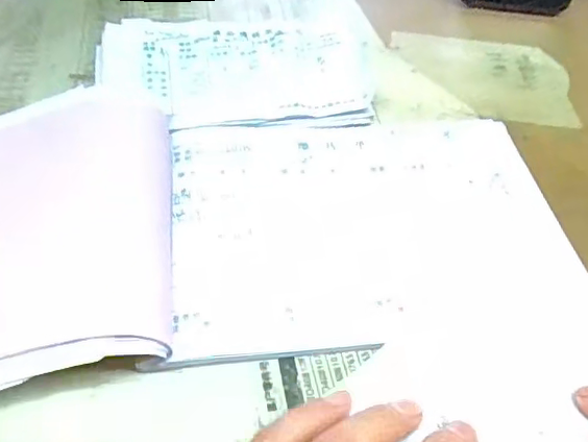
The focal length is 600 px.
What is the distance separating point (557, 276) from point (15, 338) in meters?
0.229

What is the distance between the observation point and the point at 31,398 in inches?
8.90

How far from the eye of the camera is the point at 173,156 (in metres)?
0.296

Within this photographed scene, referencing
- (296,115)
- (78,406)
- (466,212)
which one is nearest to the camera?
(78,406)

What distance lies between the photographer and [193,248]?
0.862ft

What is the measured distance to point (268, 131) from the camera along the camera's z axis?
0.316 m

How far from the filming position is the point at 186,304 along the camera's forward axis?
0.799 feet

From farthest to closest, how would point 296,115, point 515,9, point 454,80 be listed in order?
point 515,9 → point 454,80 → point 296,115

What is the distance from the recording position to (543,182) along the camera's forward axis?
30.5cm

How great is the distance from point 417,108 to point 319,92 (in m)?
0.057

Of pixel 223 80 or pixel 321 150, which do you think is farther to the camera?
pixel 223 80

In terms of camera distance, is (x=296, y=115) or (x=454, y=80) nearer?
(x=296, y=115)

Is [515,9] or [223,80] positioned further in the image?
[515,9]

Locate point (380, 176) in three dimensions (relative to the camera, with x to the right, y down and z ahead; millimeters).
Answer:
(43, -22, 302)

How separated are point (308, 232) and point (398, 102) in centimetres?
11.6

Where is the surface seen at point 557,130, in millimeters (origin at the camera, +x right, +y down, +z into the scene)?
(149, -51, 339)

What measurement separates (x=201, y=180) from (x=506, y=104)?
18.9 cm

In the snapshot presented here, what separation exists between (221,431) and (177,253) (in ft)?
0.258

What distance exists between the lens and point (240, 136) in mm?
311

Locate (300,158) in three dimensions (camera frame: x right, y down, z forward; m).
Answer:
(0.003, -0.032, 0.305)

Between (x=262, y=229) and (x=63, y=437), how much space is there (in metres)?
0.116

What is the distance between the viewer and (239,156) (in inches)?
11.85

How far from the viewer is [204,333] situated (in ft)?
0.779
